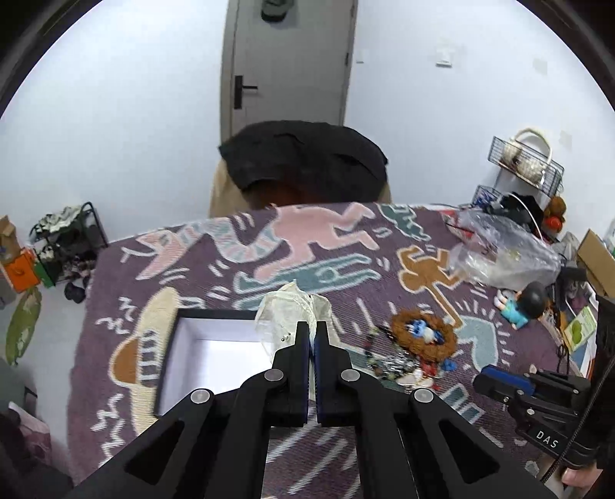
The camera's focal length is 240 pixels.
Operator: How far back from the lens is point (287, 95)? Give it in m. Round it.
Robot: Close to 1.27m.
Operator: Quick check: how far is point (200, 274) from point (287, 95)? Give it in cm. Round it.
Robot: Roughly 149cm in a straight line.
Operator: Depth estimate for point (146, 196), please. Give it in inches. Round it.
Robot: 52in.
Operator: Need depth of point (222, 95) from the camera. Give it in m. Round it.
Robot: Looks like 1.11m.
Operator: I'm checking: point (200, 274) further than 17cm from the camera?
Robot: Yes
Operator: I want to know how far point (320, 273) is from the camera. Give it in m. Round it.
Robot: About 0.36m.
